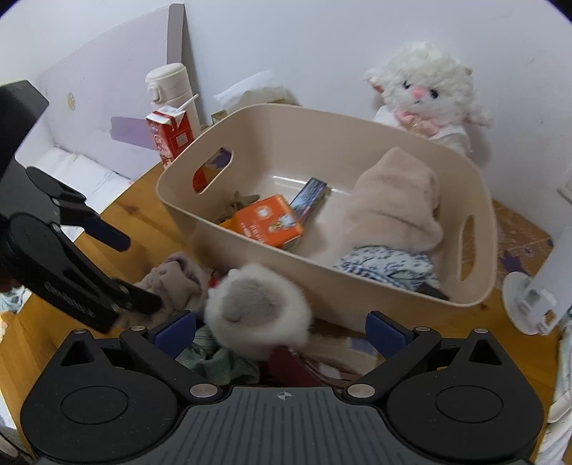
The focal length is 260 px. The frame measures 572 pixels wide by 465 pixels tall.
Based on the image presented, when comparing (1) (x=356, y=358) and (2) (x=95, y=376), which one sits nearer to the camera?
(2) (x=95, y=376)

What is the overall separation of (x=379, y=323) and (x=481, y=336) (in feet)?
0.151

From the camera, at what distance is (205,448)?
0.126 feet

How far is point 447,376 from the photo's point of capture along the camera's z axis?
0.055 m

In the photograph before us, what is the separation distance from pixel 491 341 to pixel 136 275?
32.4cm

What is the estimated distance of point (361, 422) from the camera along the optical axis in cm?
4.6

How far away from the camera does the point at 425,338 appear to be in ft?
0.257

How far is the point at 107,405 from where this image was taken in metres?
0.044

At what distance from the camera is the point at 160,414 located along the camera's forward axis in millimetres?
45

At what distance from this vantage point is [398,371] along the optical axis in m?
0.063

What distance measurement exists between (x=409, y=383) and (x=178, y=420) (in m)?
0.054

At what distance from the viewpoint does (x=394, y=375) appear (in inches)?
2.42

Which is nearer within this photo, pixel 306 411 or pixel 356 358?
pixel 306 411

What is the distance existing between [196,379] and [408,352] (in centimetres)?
6.1

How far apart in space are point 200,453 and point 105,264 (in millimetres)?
333

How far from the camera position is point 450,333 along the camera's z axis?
0.217 metres

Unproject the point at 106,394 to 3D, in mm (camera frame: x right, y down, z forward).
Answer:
(-41, 35, 47)

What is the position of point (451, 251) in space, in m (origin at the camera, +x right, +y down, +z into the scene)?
(0.190, 0.006, 0.260)

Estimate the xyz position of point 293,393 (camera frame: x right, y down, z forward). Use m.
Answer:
(0.003, 0.034, 0.056)

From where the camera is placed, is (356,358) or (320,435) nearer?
(320,435)
